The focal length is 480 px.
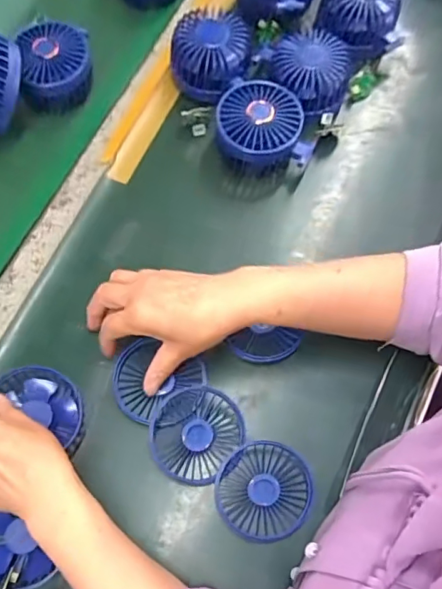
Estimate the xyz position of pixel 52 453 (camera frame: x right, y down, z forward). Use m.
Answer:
(-0.131, 0.124, 0.343)

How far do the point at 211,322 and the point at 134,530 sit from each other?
0.652ft

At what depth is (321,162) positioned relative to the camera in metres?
0.589

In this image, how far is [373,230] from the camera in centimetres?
55.0

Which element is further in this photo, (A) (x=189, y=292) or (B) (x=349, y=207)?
(B) (x=349, y=207)

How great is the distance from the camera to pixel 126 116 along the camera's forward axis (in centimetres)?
58.7

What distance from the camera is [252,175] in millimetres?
577

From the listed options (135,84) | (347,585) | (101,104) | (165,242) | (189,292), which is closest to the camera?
(347,585)

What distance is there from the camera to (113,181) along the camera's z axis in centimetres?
55.3

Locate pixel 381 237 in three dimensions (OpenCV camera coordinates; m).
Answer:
(0.166, -0.046, 0.549)

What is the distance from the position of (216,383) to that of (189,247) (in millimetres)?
160

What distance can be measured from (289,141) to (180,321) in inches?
9.39

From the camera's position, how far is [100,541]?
1.004 ft

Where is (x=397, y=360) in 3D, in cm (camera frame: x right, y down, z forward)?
(16.9, 7.1, 47.1)

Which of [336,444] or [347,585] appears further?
[336,444]

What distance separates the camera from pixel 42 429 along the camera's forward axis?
0.365 m

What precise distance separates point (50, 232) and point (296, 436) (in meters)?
0.327

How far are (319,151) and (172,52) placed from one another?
0.190 m

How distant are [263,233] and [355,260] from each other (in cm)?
13.7

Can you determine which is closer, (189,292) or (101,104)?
(189,292)

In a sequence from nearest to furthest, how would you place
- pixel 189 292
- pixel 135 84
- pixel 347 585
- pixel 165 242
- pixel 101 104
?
pixel 347 585, pixel 189 292, pixel 165 242, pixel 135 84, pixel 101 104

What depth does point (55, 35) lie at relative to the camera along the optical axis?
2.001 ft

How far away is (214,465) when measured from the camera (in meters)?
0.421
